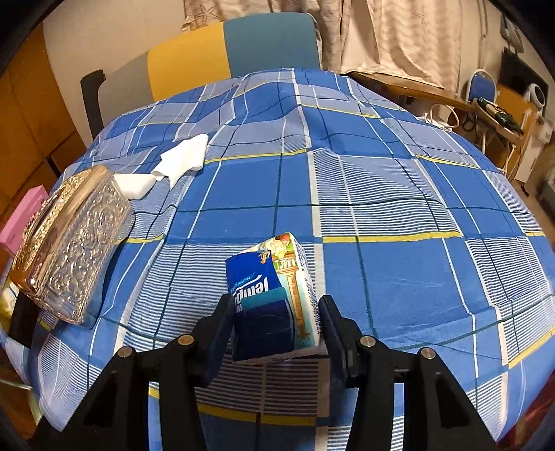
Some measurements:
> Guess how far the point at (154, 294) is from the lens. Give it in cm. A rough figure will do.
18 cm
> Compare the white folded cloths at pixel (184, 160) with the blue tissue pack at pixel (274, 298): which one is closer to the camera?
The blue tissue pack
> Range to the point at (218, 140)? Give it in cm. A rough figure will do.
35 cm
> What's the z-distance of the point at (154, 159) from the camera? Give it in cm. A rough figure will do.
36 cm
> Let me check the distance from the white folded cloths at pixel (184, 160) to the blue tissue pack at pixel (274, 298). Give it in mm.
285 mm
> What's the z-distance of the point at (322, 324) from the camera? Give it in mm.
101 mm
